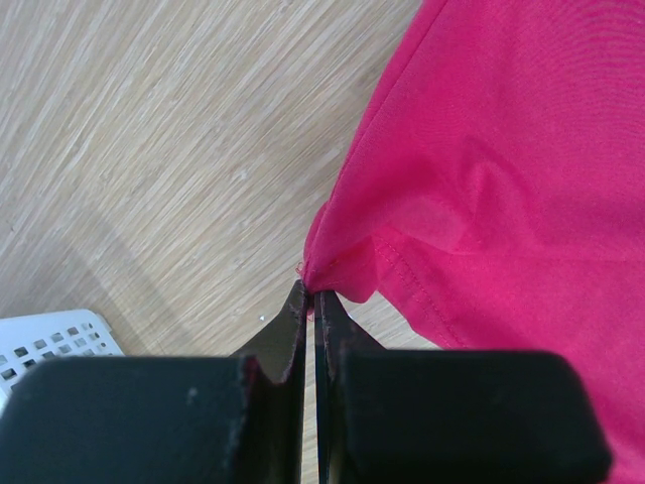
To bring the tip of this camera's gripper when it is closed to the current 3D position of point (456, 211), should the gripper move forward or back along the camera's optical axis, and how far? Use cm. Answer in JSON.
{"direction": "forward", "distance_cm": 4.5}

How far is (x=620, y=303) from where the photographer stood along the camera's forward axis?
0.591ft

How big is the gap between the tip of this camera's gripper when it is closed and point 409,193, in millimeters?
77

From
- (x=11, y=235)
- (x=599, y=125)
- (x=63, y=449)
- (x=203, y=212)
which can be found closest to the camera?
(x=63, y=449)

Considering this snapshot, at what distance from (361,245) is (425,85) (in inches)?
3.15

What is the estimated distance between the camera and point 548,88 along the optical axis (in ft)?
0.565

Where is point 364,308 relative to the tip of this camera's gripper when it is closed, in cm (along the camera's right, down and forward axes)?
(2.8, 2.0, 9.1)

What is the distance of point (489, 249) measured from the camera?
0.196 metres

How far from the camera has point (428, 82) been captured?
18.2 centimetres

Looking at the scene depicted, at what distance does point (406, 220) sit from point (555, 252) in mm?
71

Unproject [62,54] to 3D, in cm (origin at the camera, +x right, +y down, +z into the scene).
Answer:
(-18.8, -13.7, 28.2)

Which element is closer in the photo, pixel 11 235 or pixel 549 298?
pixel 549 298

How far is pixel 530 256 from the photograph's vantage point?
189mm

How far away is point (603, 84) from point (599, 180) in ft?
0.133

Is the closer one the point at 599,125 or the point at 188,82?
the point at 599,125

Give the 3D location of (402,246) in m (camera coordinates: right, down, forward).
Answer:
(0.042, 0.001, 0.209)

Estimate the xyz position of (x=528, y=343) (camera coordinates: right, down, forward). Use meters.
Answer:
(0.104, 0.050, 0.200)

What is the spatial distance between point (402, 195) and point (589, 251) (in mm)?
88

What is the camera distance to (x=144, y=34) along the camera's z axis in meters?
0.252

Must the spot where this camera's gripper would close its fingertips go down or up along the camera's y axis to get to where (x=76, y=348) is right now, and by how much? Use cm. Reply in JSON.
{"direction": "down", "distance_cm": 5.9}

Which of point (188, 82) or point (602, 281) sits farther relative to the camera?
point (188, 82)

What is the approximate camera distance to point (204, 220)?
0.884ft

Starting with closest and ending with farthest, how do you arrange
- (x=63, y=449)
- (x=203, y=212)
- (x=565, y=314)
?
(x=63, y=449) < (x=565, y=314) < (x=203, y=212)

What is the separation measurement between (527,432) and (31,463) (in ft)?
0.121

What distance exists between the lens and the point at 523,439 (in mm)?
30

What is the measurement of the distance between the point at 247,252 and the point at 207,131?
82 millimetres

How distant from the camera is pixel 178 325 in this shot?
30.3 centimetres
